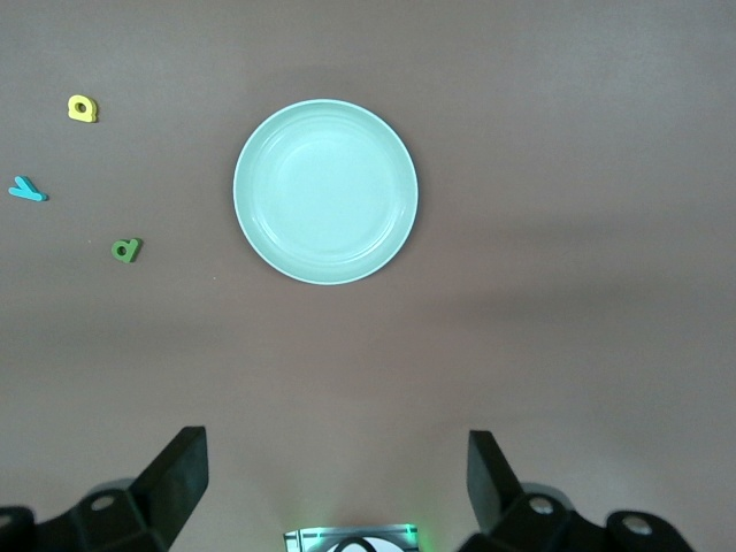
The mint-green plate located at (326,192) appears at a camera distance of 49.9 centimeters.
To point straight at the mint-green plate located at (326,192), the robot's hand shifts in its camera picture up.
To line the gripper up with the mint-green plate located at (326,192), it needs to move 3.6 centimeters left.
